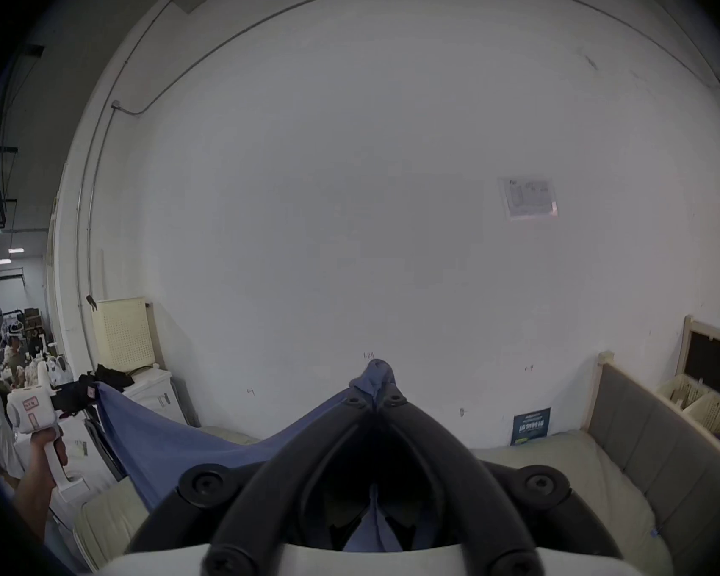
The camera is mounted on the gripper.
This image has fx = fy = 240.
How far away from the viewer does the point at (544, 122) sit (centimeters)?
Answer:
approx. 60.9 centimeters
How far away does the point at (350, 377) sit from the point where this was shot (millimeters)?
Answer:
approx. 908 millimeters
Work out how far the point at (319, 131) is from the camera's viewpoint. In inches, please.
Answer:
approx. 33.6 inches
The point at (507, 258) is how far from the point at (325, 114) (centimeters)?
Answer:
approx. 92.0 centimeters
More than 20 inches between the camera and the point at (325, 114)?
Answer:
yes
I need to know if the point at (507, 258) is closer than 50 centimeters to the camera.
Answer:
no
